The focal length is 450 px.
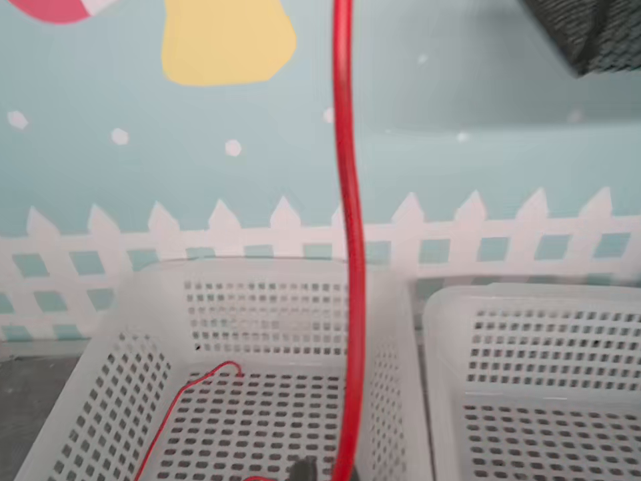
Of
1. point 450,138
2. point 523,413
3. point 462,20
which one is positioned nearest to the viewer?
point 462,20

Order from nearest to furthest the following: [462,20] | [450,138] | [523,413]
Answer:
[462,20], [450,138], [523,413]

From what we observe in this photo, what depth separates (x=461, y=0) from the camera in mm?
324

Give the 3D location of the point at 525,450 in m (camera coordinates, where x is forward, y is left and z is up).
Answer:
(0.393, -0.178, -0.171)

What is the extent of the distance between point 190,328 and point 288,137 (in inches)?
8.11

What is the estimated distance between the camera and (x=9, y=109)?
36.4 cm

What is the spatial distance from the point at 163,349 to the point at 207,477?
12.1cm

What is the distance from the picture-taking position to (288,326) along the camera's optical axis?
17.50 inches

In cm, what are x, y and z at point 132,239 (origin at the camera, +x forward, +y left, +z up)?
(44.5, 18.7, 0.1)

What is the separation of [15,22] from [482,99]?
36.3 centimetres

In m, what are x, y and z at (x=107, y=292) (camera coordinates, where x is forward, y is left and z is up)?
(0.486, 0.231, -0.052)

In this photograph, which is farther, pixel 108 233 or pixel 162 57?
pixel 108 233

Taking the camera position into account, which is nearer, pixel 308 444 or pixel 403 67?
pixel 403 67

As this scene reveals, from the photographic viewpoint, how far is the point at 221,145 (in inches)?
15.27

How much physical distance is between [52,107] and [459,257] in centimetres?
39.7

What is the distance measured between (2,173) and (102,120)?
113mm

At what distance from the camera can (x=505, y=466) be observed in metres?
0.385

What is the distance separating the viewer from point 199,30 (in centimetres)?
33.2

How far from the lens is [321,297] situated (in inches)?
16.84

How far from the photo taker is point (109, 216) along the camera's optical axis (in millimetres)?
427

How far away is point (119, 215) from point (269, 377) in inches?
8.24

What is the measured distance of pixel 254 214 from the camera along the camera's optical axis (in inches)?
16.91

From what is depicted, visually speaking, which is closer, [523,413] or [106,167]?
[106,167]
